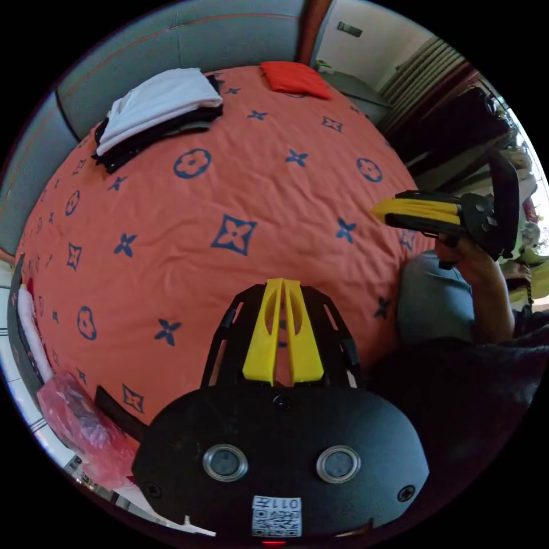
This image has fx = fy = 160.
Need depth of the surface at (156,227) from the camera. Measure in cm. Say it as you would aloud. Nineteen centimetres
What distance separates the surface at (361,190) from the camera? Measure in cm. Say it as you would aloud. Twenty-five centimetres
At what distance from the camera does the surface at (182,205) appear? Measure in cm. Say it as you would aloud. Twenty centimetres
The surface at (144,251) and the surface at (365,230): how much farther off is the second one? Measure in cm. Say it as you would aloud. Six centimetres
